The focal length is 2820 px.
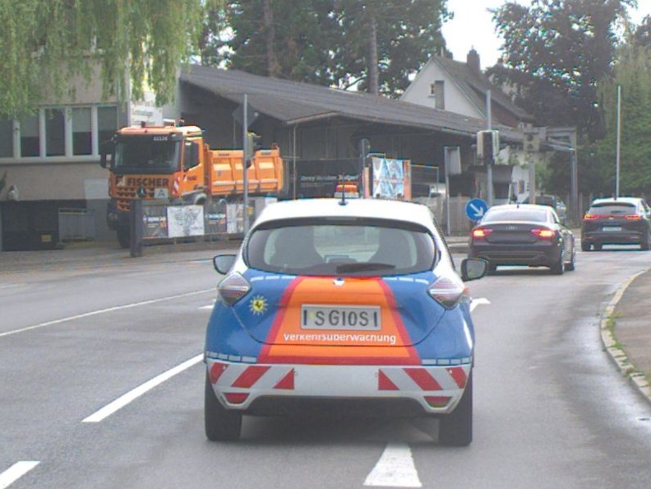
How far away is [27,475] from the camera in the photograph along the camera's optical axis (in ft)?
50.2

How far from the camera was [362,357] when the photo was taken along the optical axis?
1676 cm

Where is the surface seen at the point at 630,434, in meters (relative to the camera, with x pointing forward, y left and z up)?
(18.27, -1.98, -1.22)

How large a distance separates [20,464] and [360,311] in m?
2.30

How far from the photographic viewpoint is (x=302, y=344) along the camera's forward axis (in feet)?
55.4

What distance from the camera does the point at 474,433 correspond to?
55.6 ft

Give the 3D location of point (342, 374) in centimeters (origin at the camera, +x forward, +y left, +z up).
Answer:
(1677, -10, -76)

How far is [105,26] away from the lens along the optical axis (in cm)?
7185

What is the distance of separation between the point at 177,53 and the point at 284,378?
5947cm

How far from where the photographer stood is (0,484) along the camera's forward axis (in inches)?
581

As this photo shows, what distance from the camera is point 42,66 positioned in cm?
6864

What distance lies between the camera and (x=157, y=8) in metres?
72.6

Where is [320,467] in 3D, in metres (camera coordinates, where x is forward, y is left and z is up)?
(16.53, 0.03, -1.30)

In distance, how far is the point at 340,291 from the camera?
663 inches
